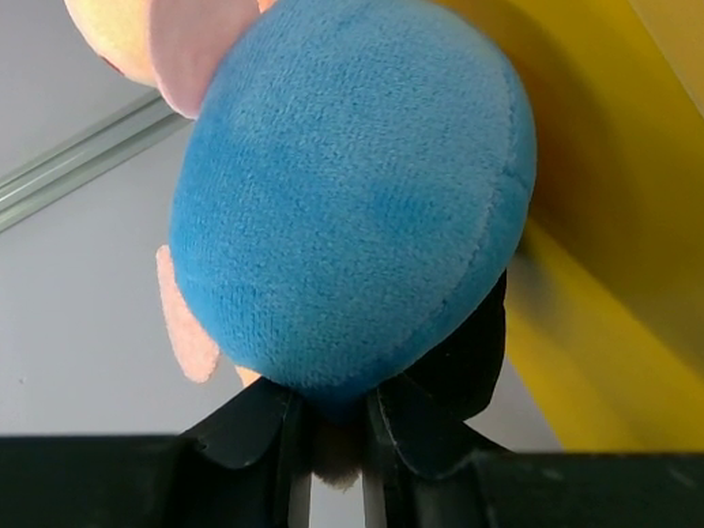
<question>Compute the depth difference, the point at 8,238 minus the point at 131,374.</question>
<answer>The point at 8,238 is 7.2 centimetres farther back.</answer>
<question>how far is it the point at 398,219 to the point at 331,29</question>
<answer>It comes to 4.0 centimetres.</answer>
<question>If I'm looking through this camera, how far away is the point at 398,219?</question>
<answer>Somewhere near 9.6 centimetres.</answer>
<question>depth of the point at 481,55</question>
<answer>Looks like 10.6 centimetres.</answer>
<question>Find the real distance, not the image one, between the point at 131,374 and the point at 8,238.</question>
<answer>Straight line: 19.4 centimetres.</answer>
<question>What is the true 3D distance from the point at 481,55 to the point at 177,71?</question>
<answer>Roughly 6.0 centimetres.</answer>
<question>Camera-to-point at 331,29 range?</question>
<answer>Around 10.3 centimetres.</answer>
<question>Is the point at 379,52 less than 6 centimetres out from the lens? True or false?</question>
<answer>False.</answer>
